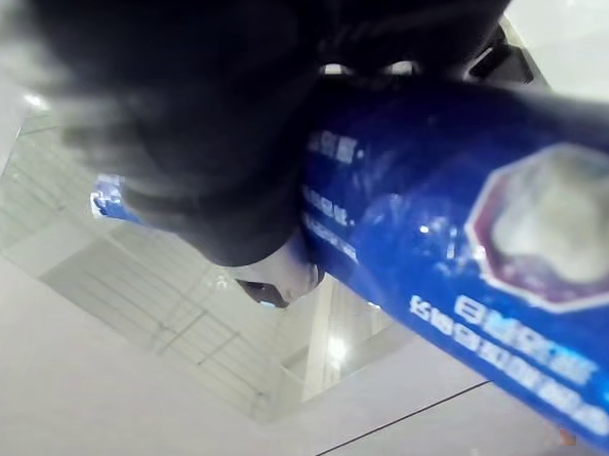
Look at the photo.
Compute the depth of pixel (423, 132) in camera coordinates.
0.059 m.
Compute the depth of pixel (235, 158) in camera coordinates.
0.059 m.
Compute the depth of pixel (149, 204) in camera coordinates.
0.064 m.
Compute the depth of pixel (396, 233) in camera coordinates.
0.067 m.
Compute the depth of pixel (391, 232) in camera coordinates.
0.068 m.
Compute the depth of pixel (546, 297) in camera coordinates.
0.053 m.
